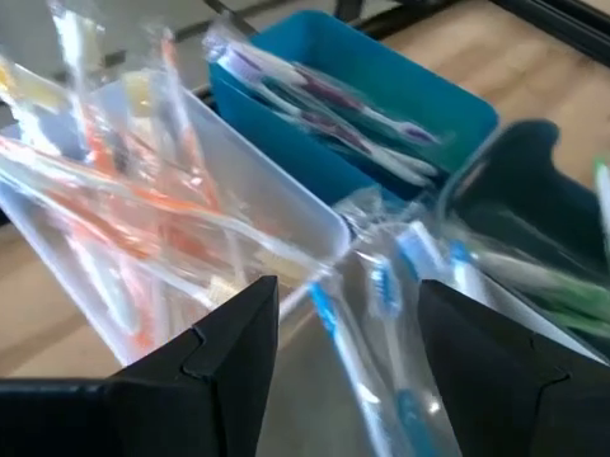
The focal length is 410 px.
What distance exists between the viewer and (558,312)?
253 millimetres

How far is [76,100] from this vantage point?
9.15 inches

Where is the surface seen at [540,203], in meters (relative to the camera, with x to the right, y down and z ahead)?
(0.174, -0.018, 0.300)

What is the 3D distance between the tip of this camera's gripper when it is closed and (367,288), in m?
0.082

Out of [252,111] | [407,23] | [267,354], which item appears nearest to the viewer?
[267,354]

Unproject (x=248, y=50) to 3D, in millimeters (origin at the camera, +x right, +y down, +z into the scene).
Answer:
(-40, -125, 290)

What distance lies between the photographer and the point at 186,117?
0.249 m

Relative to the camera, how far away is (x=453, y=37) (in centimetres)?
47.0

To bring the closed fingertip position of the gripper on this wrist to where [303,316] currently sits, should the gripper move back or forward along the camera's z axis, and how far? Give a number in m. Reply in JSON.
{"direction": "forward", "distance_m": 0.069}

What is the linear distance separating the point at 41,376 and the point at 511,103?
0.452 meters

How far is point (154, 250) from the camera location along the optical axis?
0.223 meters

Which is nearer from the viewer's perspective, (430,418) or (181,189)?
(430,418)

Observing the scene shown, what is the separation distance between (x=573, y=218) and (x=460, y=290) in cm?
15.5

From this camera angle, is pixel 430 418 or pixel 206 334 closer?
pixel 206 334

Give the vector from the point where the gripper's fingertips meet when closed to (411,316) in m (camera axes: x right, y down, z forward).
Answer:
(0.038, 0.021, 0.083)

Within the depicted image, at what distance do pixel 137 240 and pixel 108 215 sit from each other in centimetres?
1.9

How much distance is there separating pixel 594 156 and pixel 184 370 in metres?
0.442

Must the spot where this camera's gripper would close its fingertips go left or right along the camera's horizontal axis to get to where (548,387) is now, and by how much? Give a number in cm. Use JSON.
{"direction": "right", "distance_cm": 2.2}

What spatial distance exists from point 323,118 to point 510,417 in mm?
258

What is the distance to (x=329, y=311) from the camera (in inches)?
6.99

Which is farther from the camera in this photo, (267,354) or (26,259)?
(26,259)

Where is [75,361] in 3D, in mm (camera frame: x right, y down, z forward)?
(-129, 75, 232)

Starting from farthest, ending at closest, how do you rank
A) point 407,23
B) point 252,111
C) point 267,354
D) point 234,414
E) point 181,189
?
1. point 407,23
2. point 252,111
3. point 181,189
4. point 267,354
5. point 234,414

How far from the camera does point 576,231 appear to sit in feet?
0.947

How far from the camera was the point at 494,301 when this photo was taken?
0.194 m

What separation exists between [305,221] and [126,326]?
4.28 inches

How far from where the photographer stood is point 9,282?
254 mm
